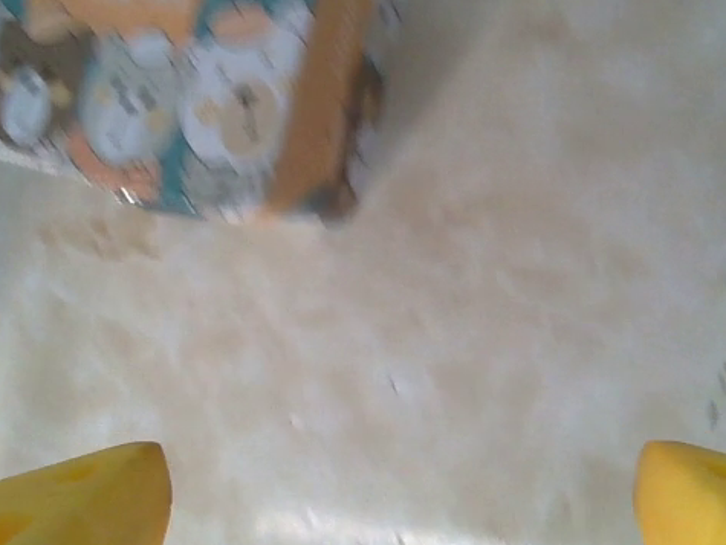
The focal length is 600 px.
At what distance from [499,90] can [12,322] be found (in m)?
0.280

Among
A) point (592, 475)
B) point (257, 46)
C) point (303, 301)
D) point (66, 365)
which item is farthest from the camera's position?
point (66, 365)

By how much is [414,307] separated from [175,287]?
0.120m

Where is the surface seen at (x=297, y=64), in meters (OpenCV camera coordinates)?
(-0.020, -0.065, 0.185)

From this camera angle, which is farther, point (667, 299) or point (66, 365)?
point (66, 365)

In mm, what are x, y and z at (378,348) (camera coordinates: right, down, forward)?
(7, 32, 252)

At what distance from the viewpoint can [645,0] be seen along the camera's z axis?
21.1 centimetres

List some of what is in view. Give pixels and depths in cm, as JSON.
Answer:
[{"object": "box", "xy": [155, 40], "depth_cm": 20.6}]

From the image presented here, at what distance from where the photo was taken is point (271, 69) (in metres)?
0.188

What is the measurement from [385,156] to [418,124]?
19mm

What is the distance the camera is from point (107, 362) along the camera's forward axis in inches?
12.15

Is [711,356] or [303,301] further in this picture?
[303,301]

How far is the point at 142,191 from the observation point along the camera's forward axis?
0.680 ft

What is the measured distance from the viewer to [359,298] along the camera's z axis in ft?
0.839

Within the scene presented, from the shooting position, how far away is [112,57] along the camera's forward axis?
8.40 inches

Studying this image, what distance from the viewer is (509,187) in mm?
231

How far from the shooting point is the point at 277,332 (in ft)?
0.889
